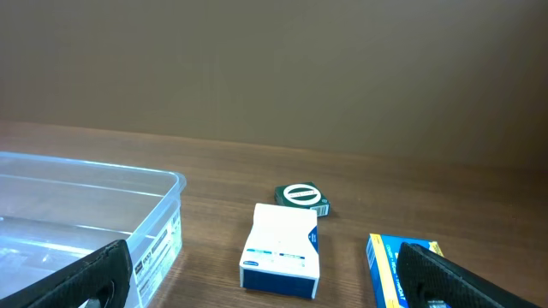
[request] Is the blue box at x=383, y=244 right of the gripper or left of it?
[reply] I'd say right.
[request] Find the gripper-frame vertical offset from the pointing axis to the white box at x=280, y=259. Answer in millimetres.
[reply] Go 153 millimetres down.
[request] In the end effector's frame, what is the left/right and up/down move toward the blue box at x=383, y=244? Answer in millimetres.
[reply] The gripper should go 131 millimetres right and 164 millimetres down.
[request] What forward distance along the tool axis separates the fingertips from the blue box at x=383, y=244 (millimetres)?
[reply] Still 183 millimetres.
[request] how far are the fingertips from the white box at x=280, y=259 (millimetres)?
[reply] That's about 213 millimetres.
